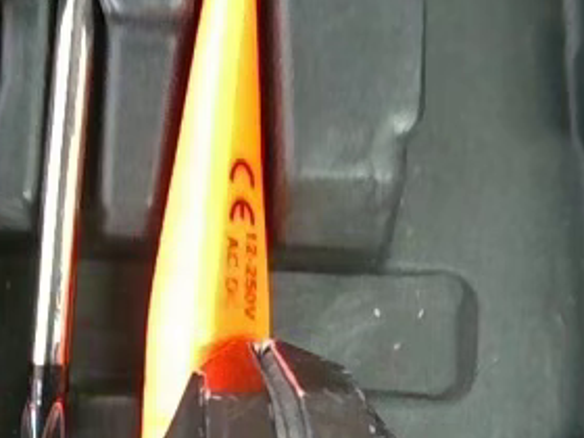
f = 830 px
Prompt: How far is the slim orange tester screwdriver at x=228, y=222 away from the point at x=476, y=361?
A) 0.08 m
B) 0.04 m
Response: B) 0.04 m

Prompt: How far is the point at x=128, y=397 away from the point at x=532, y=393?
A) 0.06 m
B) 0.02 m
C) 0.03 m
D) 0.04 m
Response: A) 0.06 m

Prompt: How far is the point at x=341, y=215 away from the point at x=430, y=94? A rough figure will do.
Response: 0.03 m

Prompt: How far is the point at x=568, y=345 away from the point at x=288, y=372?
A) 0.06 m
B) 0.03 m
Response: A) 0.06 m

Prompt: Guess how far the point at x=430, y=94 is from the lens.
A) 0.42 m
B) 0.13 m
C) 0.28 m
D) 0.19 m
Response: B) 0.13 m

